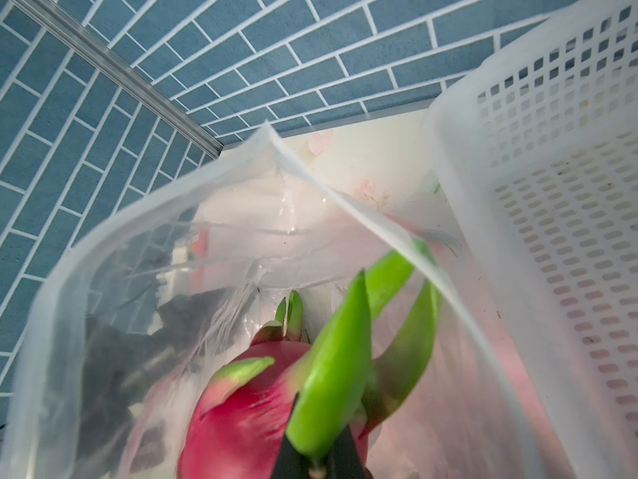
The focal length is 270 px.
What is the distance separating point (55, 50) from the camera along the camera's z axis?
1.525 feet

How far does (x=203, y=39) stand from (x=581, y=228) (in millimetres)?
532

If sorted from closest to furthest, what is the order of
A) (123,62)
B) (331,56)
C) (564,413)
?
(564,413), (331,56), (123,62)

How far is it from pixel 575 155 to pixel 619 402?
0.20m

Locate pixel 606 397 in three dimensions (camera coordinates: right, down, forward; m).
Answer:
(0.208, 0.107, 0.199)

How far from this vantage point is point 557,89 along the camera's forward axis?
0.24m

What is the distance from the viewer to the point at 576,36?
0.699 feet

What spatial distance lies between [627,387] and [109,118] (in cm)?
79.8

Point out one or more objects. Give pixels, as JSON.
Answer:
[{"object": "dragon fruit", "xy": [250, 418]}]

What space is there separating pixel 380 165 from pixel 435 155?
0.17 meters

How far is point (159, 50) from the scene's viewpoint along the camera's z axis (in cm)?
47.6

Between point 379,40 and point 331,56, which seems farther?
point 331,56

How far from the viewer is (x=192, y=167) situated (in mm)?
683

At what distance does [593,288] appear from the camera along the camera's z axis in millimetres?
224

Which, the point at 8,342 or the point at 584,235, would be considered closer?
the point at 584,235

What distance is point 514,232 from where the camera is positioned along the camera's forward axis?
0.27 meters

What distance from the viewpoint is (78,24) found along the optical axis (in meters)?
0.47

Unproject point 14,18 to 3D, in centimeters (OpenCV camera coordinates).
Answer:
(-48.7, -32.9, 42.4)
